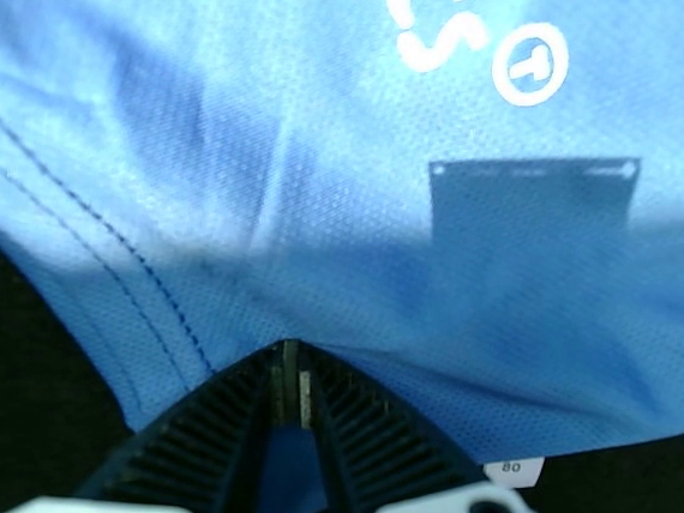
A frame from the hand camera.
Q: Camera distance of the spot at pixel (547, 130)? No need to be exact. Say it as you would aloud.
A: eleven centimetres
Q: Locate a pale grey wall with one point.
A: not in view
Q: Point to the blue shirt.
A: (329, 156)
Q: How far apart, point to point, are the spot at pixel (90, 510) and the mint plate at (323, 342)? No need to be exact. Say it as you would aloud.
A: can't see any mint plate
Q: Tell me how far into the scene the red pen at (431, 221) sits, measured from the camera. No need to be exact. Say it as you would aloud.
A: not visible
